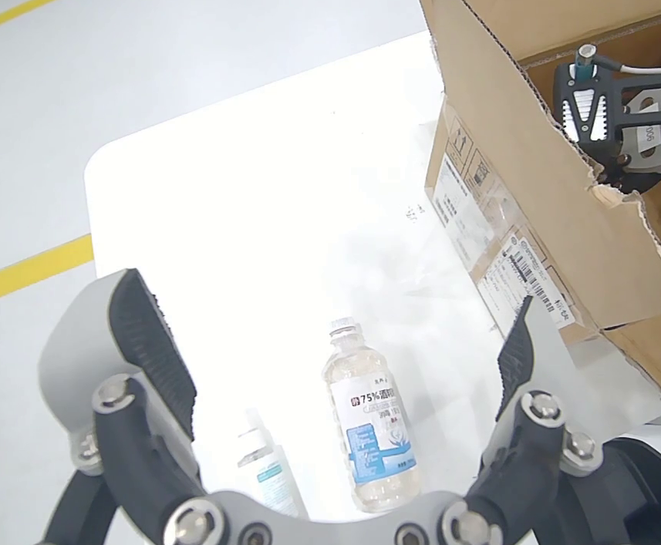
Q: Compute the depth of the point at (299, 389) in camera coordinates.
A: Approximately 16.0in.
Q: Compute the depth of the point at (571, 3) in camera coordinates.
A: Approximately 12.6in.
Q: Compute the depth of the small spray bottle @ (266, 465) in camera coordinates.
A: Approximately 13.9in.
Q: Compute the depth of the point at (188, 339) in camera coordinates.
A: Approximately 17.1in.
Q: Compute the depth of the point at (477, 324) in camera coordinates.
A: Approximately 16.2in.
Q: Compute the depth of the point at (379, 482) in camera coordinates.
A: Approximately 12.2in.
